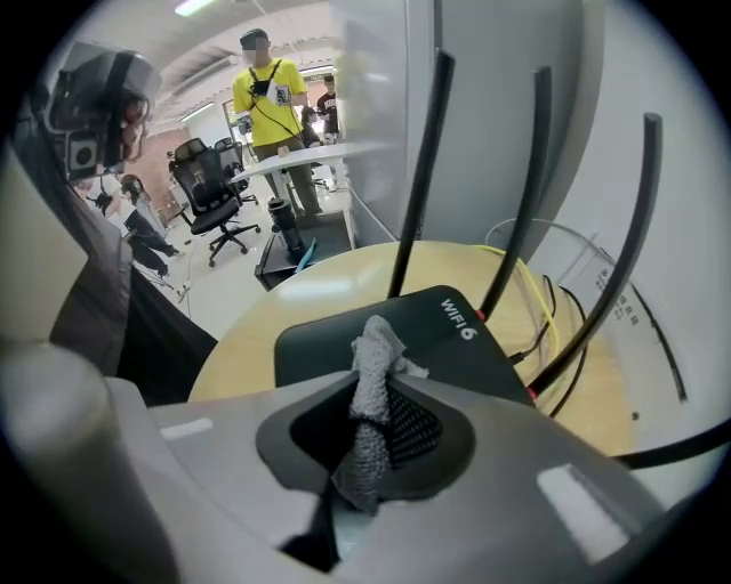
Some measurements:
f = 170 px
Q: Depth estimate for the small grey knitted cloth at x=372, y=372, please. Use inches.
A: Close to 3.8 inches.
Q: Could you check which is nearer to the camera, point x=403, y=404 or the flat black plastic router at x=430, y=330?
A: I'd say point x=403, y=404.
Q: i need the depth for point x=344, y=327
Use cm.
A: Its depth is about 13.2 centimeters.
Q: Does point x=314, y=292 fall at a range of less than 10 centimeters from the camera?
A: no
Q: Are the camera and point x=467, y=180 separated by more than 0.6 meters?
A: no
